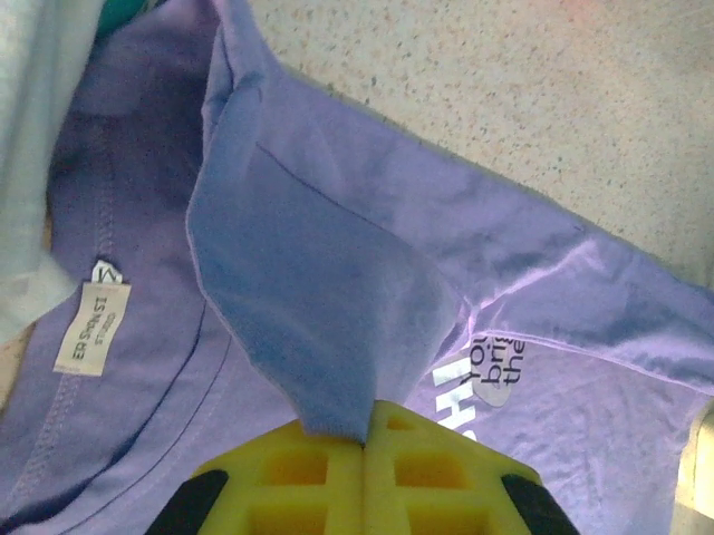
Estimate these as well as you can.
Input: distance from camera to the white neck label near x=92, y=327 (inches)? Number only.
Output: 6.6
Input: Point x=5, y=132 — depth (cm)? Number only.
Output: 9.8
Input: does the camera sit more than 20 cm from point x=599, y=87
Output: Yes
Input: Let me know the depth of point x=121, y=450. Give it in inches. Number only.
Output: 6.9
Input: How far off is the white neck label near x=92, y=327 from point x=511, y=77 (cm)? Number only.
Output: 27.8
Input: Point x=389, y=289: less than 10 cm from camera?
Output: No
